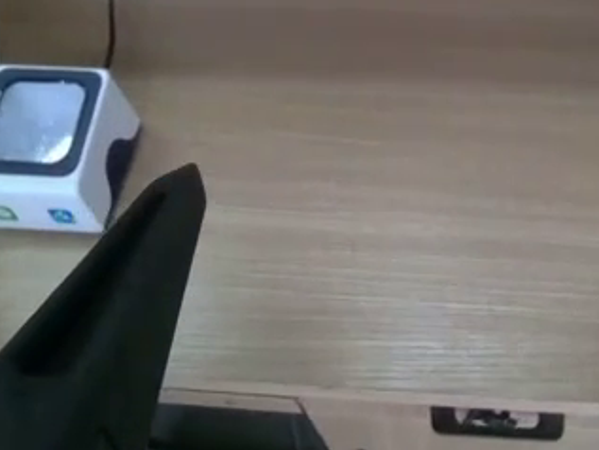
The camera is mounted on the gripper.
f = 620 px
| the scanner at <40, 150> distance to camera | 0.42 m |
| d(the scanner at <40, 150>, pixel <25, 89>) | 0.05 m |
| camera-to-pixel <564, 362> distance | 0.37 m |
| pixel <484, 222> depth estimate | 0.42 m |
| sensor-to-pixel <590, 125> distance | 0.44 m |
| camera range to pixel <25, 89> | 0.45 m |
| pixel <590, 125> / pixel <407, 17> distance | 0.18 m |
